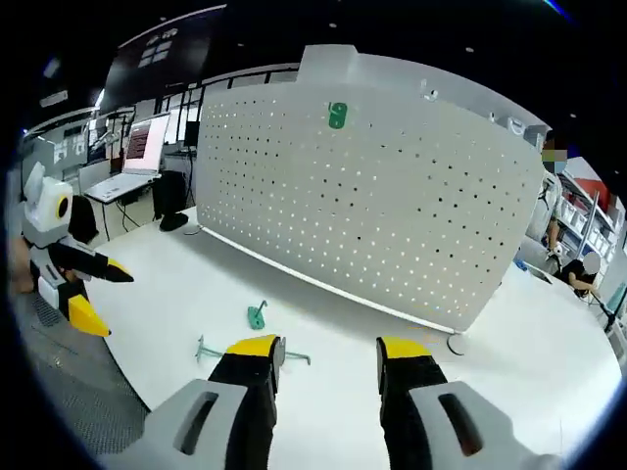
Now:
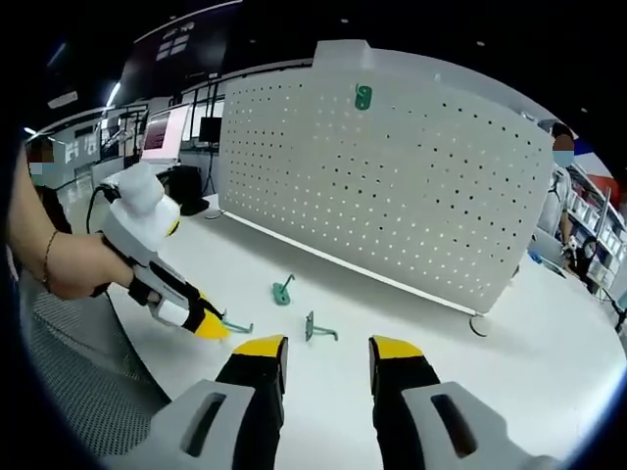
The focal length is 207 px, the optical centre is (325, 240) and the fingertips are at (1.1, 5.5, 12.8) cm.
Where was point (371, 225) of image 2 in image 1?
[345, 248]
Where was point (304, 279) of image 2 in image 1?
[278, 304]
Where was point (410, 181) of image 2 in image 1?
[386, 203]
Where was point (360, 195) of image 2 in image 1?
[332, 217]
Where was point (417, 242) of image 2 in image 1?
[393, 265]
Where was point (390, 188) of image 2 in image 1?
[364, 211]
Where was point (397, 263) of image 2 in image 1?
[372, 285]
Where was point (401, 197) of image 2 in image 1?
[374, 220]
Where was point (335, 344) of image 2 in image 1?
[309, 368]
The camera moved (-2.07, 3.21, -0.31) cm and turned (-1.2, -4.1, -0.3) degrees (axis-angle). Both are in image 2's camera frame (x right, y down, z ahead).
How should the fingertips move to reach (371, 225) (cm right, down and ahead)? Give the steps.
Same point in image 1: (345, 248)
Lens distortion: small
With the camera's turn undone = (345, 248) rotated by (1.2, 4.1, 0.3) degrees = (360, 244)
Disparity in y = 244 - 225 = 19 px
Pixels from centre = 244 - 240 = 4 px
Depth = (focal length · move down - pixels from centre · move ahead) / disparity = (207 · 3.21 - 4 · (-0.31)) / 19 = (664.47 - (-1.24)) / 19 = 665.71 / 19 = 35.0 cm
Right of the camera = (x - centre x) · depth / focal length = (371 - 325) · 35.0 / 207 = 7.8 cm
Down from the camera = (y - centre y) · depth / focal length = (225 - 240) · 35.0 / 207 = -2.5 cm
From the fingertips = (right, down, depth) - fingertips = (7.8, -2.5, 35.0) - (1.1, 5.5, 12.8) = (6.7, -8.0, 22.2) cm
Between the fingers? no
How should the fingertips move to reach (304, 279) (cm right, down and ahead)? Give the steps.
Same point in image 1: (278, 304)
Lens distortion: too large to triangulate
Estimated depth ≈ 35.7 cm
Right of the camera ≈ -3.8 cm
Down from the camera ≈ 6.9 cm
From the fingertips = (right, down, depth) - fingertips = (-3.8, 6.9, 35.7) - (1.1, 5.5, 12.8) = (-4.9, 1.4, 22.9) cm
Between the fingers? no
